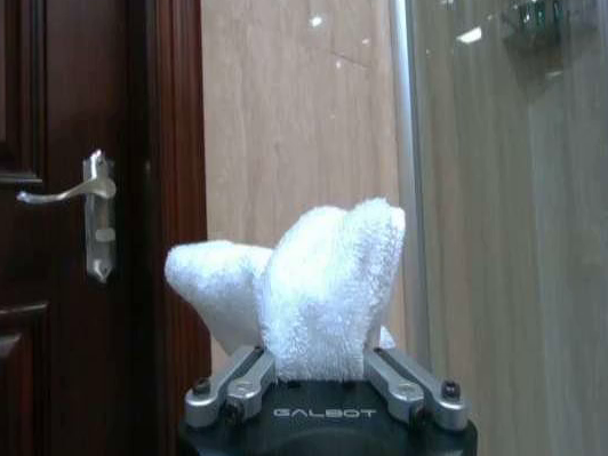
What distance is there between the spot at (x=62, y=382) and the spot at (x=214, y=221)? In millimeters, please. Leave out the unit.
272
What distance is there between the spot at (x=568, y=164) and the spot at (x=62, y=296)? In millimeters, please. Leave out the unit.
845
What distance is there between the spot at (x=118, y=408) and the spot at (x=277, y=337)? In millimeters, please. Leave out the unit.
490
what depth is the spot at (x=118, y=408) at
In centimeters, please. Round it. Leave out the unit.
56
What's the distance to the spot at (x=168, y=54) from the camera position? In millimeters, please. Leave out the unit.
533
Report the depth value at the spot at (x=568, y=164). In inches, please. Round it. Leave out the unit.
26
